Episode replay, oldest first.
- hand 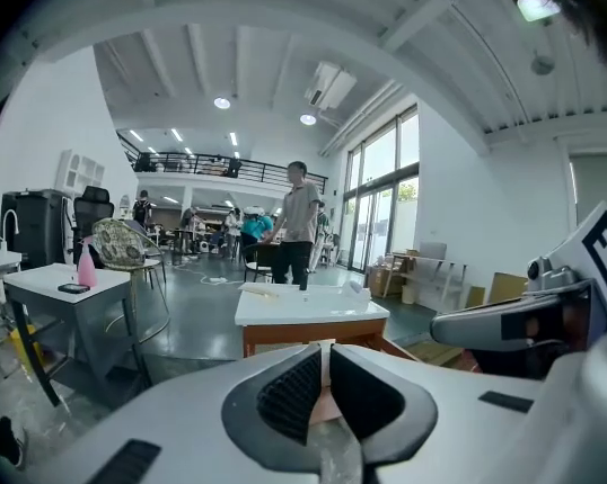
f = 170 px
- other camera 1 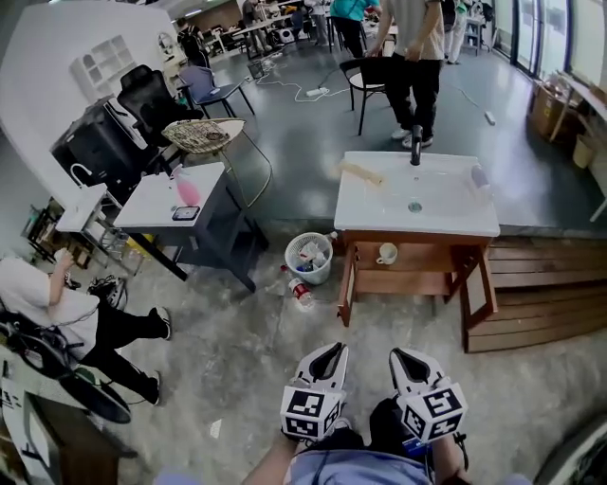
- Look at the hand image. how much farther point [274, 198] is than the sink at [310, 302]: 5.41 m
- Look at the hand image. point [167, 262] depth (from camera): 3.13 m
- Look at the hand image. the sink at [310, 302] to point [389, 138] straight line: 4.90 m
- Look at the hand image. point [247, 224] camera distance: 3.43 m
